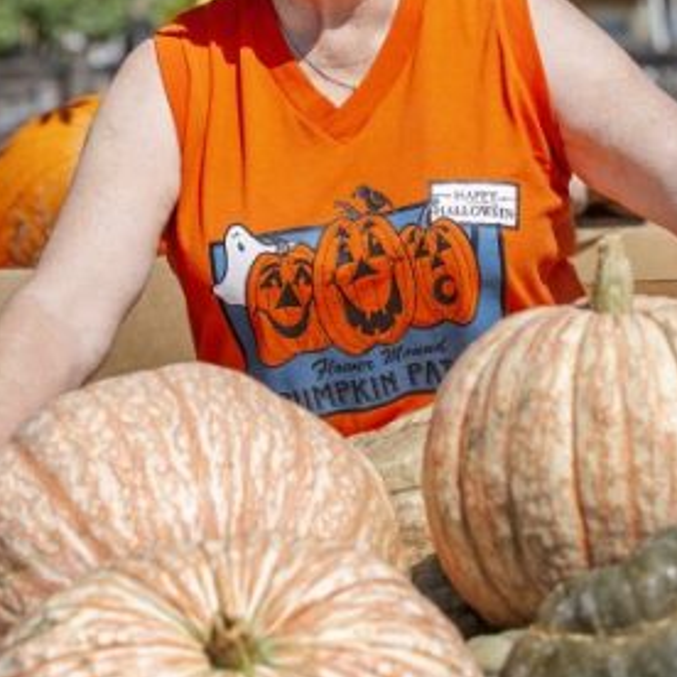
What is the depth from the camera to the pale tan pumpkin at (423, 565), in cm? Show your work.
Edges: (404, 416), (467, 637)
Real size parallel to the image plane: about 30.1 cm
Size in the image = sqrt((467 - 404)^2 + (637 - 416)^2) = 230 px
Focal length: about 2100 px
Distance = focal length * real size / size in the image = 2100 * 30.1 / 230 = 274.8 cm
